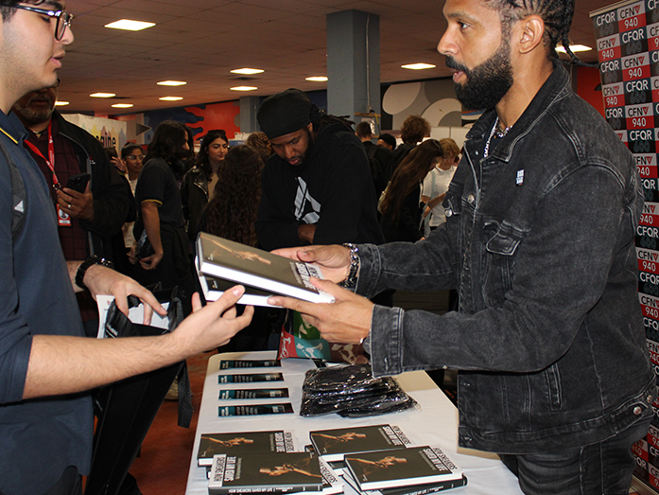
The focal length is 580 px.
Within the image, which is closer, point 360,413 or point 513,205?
point 513,205

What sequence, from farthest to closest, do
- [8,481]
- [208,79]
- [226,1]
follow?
[208,79], [226,1], [8,481]

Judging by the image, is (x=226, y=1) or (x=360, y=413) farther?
(x=226, y=1)

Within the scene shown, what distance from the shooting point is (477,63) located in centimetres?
132

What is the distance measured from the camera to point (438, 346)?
118cm

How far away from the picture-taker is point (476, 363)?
1163mm

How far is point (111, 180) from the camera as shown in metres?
2.91

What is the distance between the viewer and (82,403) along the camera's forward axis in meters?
1.23

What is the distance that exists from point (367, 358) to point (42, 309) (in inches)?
53.5

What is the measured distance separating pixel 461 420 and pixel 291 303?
1.86ft

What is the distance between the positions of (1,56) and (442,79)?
14.0 meters

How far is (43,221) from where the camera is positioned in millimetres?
1102

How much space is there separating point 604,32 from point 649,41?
0.95 feet

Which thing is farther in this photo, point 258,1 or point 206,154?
point 258,1

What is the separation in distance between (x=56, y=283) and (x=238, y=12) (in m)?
7.64

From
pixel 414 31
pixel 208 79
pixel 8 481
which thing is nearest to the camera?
pixel 8 481

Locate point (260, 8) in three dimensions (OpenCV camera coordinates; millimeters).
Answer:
(-934, -3238, 7742)

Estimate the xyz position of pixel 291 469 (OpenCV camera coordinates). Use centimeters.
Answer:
(-9, 52, 135)

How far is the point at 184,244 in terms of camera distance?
13.8 ft

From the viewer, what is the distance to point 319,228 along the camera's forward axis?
2553mm

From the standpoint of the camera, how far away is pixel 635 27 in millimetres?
2684

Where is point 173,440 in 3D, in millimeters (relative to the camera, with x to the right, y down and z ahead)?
(-947, 1170, 3513)

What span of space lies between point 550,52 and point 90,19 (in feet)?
27.4
